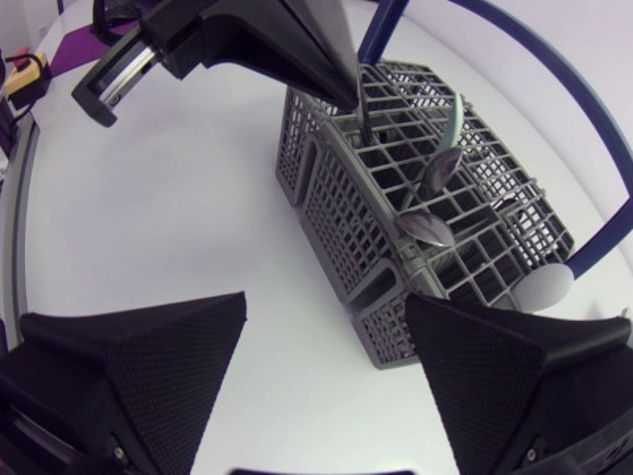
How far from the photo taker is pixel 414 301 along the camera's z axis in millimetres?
102

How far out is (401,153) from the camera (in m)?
0.17

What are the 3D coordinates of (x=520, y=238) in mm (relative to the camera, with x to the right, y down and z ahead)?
(126, 2, 155)

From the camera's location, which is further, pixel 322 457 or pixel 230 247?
pixel 230 247

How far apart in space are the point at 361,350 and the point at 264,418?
0.307ft

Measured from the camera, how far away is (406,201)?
15.4 cm

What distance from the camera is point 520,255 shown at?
0.14 m

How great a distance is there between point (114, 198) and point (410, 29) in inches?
30.44

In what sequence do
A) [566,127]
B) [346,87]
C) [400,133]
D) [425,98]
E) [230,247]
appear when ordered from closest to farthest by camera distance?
[346,87]
[400,133]
[425,98]
[230,247]
[566,127]

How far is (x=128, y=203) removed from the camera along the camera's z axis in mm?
245

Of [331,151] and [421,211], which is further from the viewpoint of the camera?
[331,151]

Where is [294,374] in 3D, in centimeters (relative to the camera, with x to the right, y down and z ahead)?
(-1.7, 10.2, 20.8)

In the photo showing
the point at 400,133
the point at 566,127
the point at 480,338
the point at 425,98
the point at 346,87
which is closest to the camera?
the point at 480,338

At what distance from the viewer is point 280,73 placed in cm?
13.0

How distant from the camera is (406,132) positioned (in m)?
0.18

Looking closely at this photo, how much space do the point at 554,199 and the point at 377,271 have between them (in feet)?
1.44

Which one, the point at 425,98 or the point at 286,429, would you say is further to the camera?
the point at 425,98

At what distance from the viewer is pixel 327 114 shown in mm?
175

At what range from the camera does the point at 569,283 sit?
108 mm

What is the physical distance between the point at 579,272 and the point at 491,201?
7.3 centimetres

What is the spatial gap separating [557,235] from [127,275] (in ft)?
1.10

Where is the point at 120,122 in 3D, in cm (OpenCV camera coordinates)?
(-24.2, -13.7, 29.0)

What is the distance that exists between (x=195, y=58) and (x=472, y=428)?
0.577 feet
